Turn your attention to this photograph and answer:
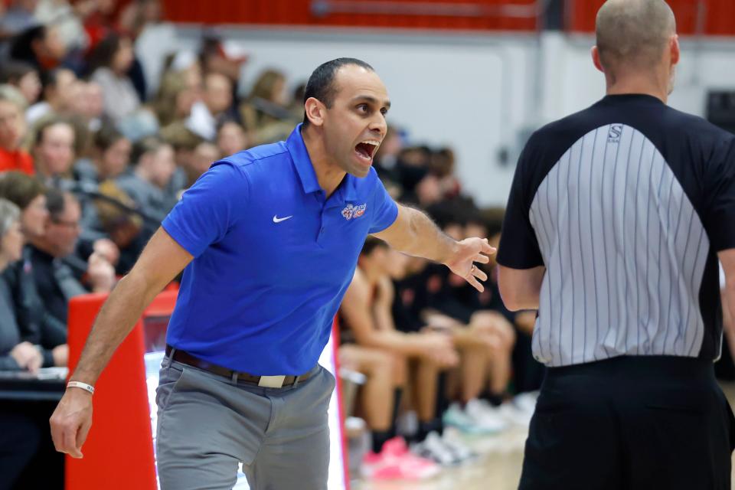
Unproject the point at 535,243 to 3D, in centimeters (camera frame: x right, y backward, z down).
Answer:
(42, -566, 0)

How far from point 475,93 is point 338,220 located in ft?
61.3

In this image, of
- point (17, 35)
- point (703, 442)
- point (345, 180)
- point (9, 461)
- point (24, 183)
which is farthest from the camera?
point (17, 35)

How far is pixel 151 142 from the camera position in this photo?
14.6 metres

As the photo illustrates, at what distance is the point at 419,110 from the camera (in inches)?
973

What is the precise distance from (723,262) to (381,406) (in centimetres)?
785

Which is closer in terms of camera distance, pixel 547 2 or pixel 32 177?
pixel 32 177

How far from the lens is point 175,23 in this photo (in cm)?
2495

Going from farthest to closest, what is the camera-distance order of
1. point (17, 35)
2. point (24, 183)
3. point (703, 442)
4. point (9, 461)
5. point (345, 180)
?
1. point (17, 35)
2. point (24, 183)
3. point (9, 461)
4. point (345, 180)
5. point (703, 442)

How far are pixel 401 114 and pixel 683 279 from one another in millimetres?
19605

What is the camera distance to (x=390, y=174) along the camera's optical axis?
62.2 ft

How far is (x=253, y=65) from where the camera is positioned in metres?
24.6

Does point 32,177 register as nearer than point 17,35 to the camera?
Yes

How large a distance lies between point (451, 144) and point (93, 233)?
43.4 ft

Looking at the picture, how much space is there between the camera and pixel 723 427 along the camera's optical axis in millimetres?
5168

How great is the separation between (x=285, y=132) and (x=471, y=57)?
7.84 metres

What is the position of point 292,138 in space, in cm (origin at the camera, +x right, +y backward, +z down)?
(-20, -603, -29)

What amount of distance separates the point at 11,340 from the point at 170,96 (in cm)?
988

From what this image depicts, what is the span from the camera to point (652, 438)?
5051 millimetres

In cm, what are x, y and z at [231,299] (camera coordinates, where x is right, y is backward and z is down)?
(-35, -577, 14)

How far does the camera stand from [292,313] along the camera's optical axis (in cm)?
592

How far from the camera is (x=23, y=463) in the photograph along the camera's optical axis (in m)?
8.34

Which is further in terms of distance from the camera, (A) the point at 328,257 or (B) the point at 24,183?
(B) the point at 24,183
